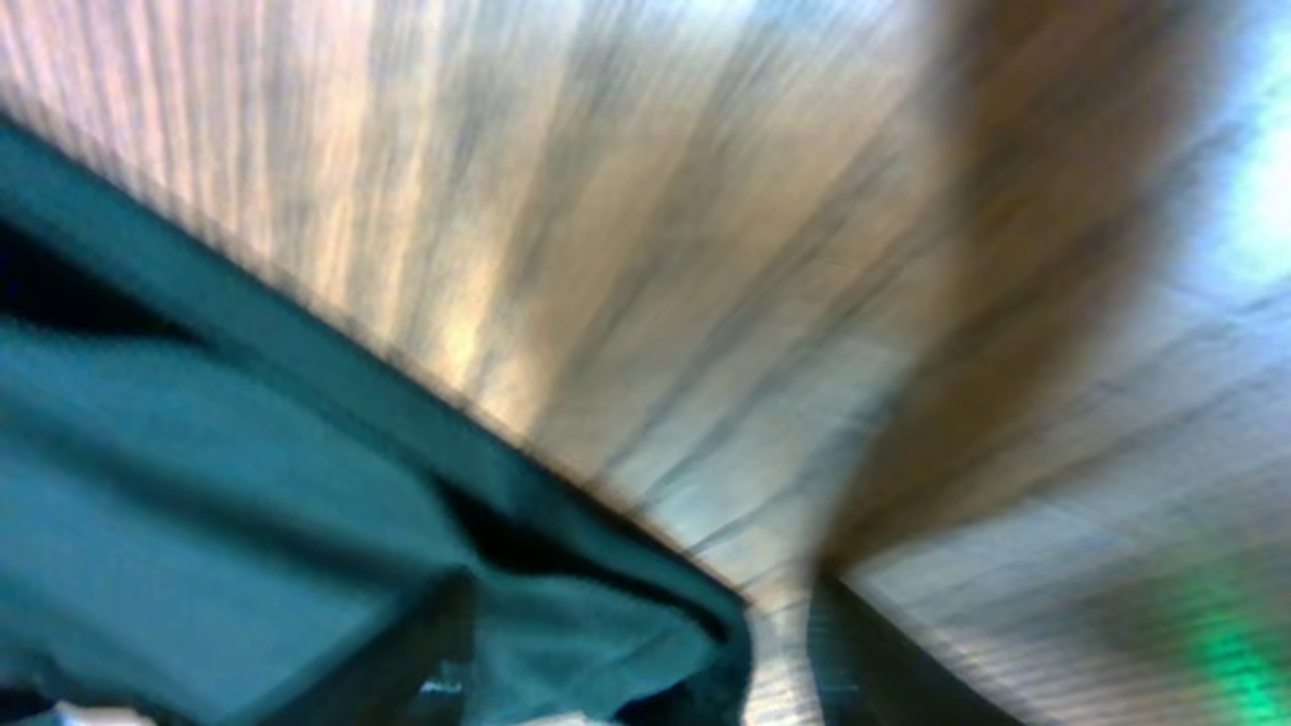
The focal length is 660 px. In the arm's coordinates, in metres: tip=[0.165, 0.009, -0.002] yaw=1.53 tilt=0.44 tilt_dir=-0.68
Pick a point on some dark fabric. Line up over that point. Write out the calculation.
Dark fabric: at (293, 557)
Spot straight below the gripper: (654, 547)
Error right in the picture ~ -0.086 m
Error up in the picture ~ -0.049 m
Picture right, in the arm's axes = (cos(yaw), sin(yaw)) = (cos(1.53), sin(1.53)) = (0.041, 0.999)
Picture up, in the arm's axes = (-sin(yaw), cos(yaw)) = (-0.999, 0.041)
Move = error right * picture right + error up * picture up = -0.086 * (0.041, 0.999) + (-0.049) * (-0.999, 0.041) = (0.045, -0.088) m
New position = tip + move = (0.165, 0.009) + (0.045, -0.088) = (0.210, -0.079) m
Distance to move = sqrt(0.045**2 + (-0.088)**2) = 0.099 m
Lined up to begin with (within 0.02 m)? 0.099 >= 0.02, so no
